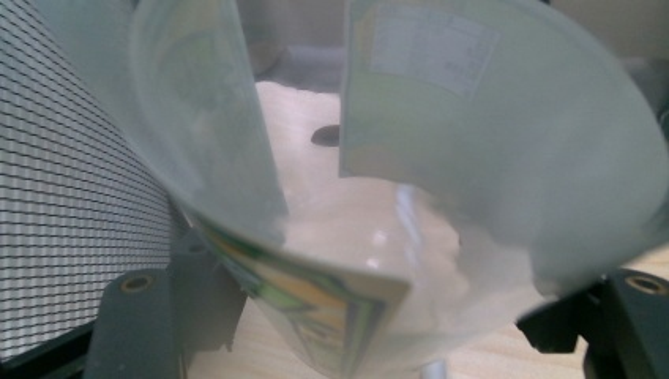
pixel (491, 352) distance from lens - 18.8 centimeters
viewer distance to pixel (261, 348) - 20.4 centimeters
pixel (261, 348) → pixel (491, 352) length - 13.1 centimeters
